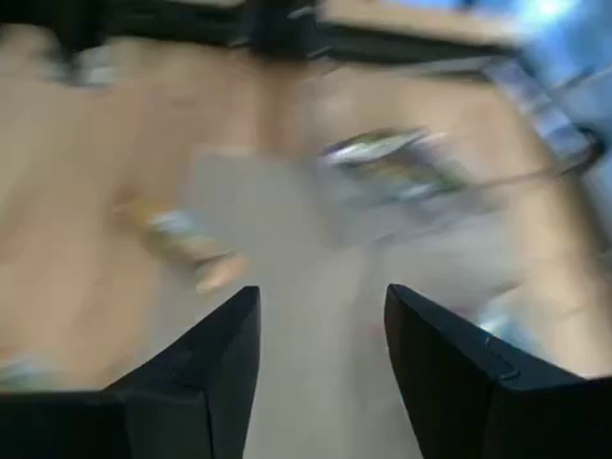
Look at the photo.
The point at (134, 260) and the point at (171, 29): which one is nearer to the camera? Answer: The point at (134, 260) is nearer the lens.
The point at (443, 283) and the point at (415, 19): which one is nearer to the camera? Answer: The point at (443, 283) is nearer the lens.
The point at (497, 103) and the point at (304, 165): which one is nearer to the camera? Answer: The point at (304, 165) is nearer the lens.
Estimate the camera's range to the point at (324, 402). In cm, please. Answer: I'd estimate 33.9 cm.
Distance between the point at (134, 260) and the point at (304, 165) please
In cm, please. Answer: Straight line: 21.1 cm.
